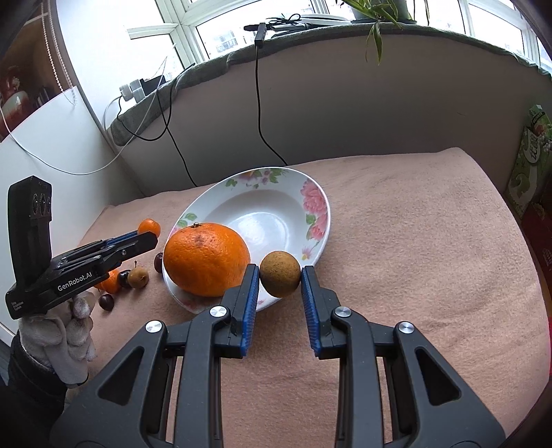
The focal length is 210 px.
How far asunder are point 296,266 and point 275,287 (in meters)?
0.02

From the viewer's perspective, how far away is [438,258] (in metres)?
0.14

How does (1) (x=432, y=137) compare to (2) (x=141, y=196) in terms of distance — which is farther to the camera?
(2) (x=141, y=196)

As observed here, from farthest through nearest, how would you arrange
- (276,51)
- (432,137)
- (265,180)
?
1. (432,137)
2. (276,51)
3. (265,180)

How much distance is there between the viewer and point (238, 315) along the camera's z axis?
0.252 feet

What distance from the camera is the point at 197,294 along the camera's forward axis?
14.9 cm

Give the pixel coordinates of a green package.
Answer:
[528,165]

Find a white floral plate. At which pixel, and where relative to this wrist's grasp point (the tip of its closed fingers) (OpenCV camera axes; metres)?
[316,203], offset (0.035, -0.050, 0.064)

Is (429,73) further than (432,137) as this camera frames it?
No

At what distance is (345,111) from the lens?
349 millimetres

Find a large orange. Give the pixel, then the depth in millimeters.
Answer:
(206, 258), 141 millimeters

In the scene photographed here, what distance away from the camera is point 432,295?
124 millimetres

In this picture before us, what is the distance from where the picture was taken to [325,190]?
24.4cm

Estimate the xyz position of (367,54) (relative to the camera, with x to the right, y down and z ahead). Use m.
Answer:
(0.156, -0.283, 0.264)

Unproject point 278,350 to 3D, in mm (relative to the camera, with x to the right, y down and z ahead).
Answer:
(1, 99, 136)

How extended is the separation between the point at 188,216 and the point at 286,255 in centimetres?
16.9

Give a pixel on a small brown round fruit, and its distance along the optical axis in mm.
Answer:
(279, 278), 112 mm

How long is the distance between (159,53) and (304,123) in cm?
93.7

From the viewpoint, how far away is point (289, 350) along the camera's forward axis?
0.13 m

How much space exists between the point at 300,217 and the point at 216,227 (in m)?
0.08

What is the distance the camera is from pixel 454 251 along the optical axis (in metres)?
0.14

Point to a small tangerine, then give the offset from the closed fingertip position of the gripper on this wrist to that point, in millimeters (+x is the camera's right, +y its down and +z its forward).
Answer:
[149, 227], offset (-130, -27, 57)
